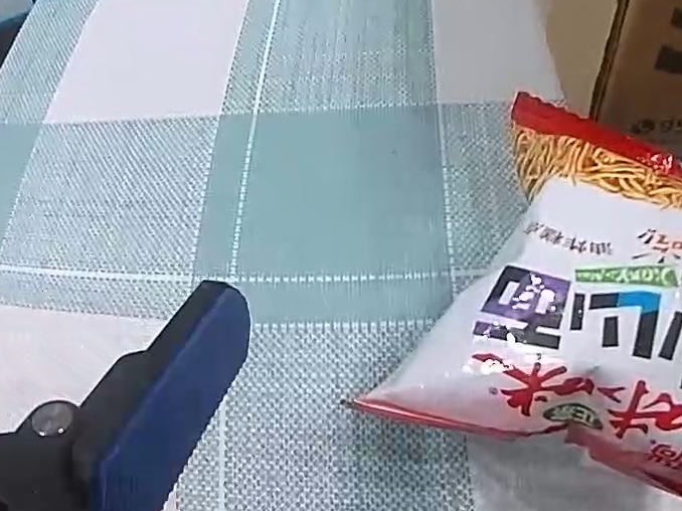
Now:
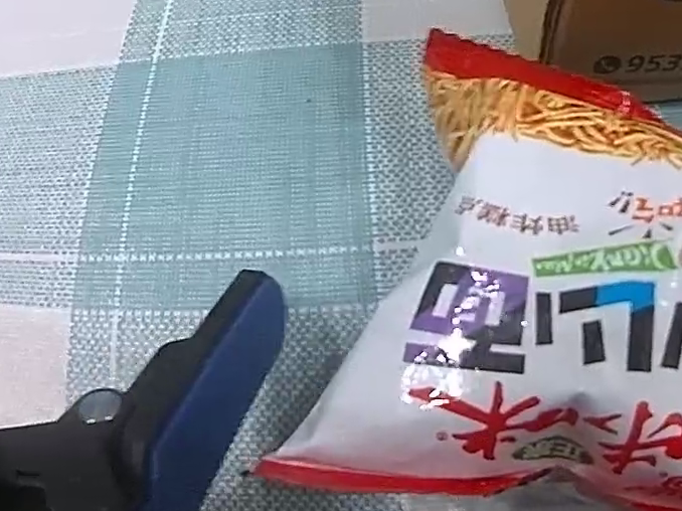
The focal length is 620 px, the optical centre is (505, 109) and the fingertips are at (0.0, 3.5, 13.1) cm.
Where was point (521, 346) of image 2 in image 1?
[559, 329]
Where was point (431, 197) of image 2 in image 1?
[500, 233]
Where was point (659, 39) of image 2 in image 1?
out of view
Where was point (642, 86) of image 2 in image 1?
[673, 143]
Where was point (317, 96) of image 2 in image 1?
[401, 149]
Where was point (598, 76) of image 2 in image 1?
[637, 136]
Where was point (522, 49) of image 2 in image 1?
[579, 112]
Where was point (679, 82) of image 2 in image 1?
out of view
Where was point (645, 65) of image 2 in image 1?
[674, 128]
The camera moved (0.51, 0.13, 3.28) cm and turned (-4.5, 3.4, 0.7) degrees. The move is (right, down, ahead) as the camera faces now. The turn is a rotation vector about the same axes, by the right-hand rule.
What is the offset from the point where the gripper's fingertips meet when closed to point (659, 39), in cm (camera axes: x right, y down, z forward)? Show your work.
Match in image 1: out of view, so can't triangulate
Estimated depth ≈ 13.6 cm
Right of the camera = (x - centre x) · depth / focal length = (659 - 505) · 13.6 / 620 = 3.4 cm
Down from the camera = (y - centre y) · depth / focal length = (39 - 109) · 13.6 / 620 = -1.5 cm
Offset = (right, down, depth) - fingertips = (3.4, -1.5, 13.6) - (0.0, 3.5, 13.1) = (3.4, -5.0, 0.5) cm
Is that point where the fingertips would close? no
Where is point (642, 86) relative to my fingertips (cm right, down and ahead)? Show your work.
Match in image 1: (673, 143)
Lens distortion: too large to triangulate
Estimated depth ≈ 15.2 cm
Right of the camera = (x - centre x) · depth / focal length = (642 - 505) · 15.2 / 620 = 3.4 cm
Down from the camera = (y - centre y) · depth / focal length = (86 - 109) · 15.2 / 620 = -0.6 cm
Offset = (right, down, depth) - fingertips = (3.4, -0.6, 15.2) - (0.0, 3.5, 13.1) = (3.4, -4.1, 2.1) cm
Is that point where the fingertips would close? no
